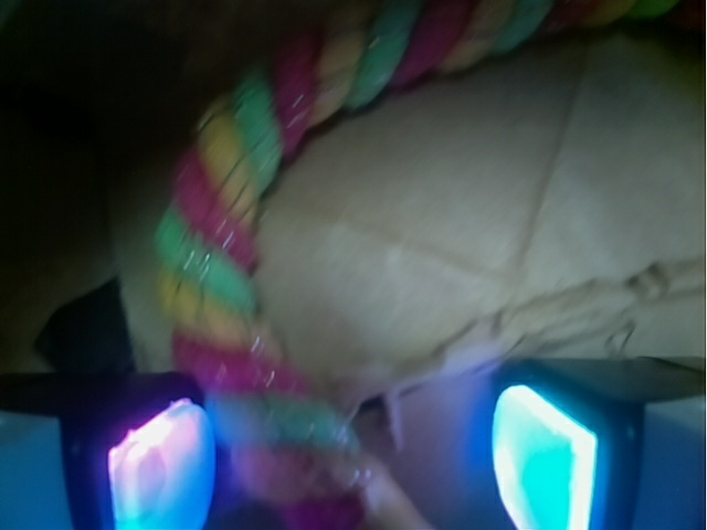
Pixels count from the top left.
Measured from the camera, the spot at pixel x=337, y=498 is 6.7 centimeters away.
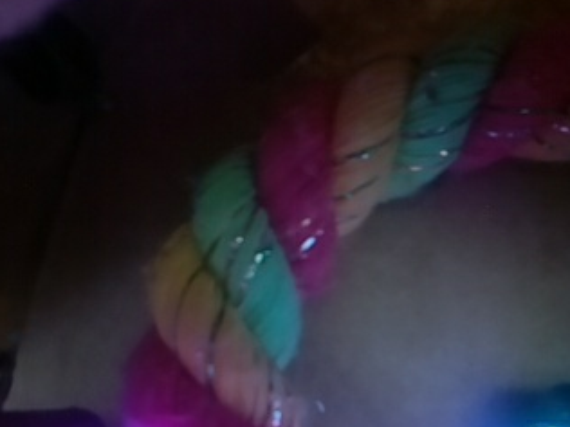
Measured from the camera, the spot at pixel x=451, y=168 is 7.4 centimeters away.
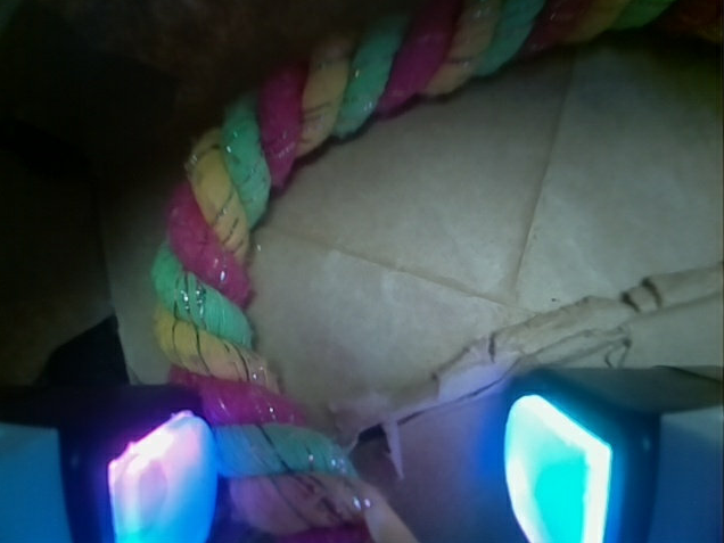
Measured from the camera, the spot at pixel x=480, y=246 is 7.7 centimeters away.
